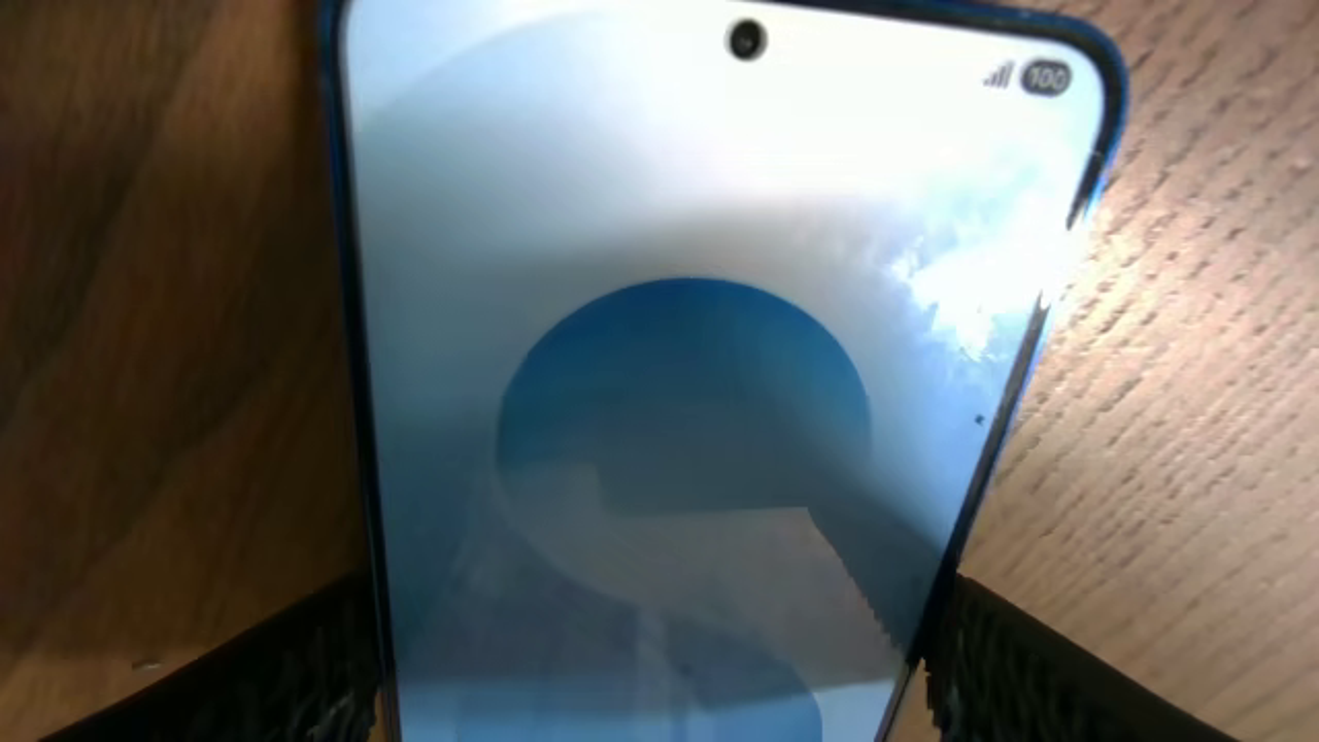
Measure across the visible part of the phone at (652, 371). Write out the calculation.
Physical size ≈ 8.6 cm
Opposite edges: (355, 371), (1029, 371)
Size in the image = 1029 - 355 = 674 px
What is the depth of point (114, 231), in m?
0.073
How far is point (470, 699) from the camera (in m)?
0.100
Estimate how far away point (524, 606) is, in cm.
9.5
